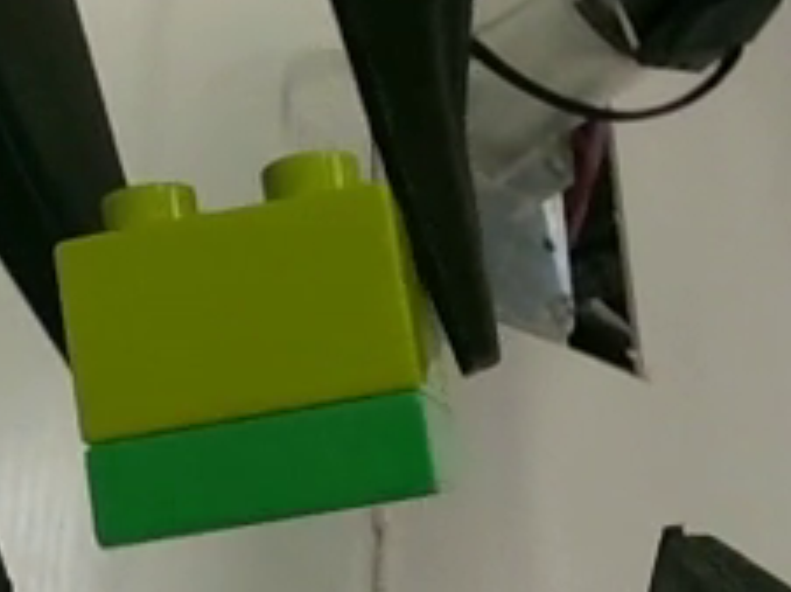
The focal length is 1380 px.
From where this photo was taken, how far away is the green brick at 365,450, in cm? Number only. 12.3
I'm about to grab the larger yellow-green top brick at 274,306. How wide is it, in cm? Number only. 1.9
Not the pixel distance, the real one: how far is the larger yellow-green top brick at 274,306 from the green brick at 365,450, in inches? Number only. 0.6
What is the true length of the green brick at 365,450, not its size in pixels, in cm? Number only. 3.2
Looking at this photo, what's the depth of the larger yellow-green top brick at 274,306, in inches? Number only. 4.9
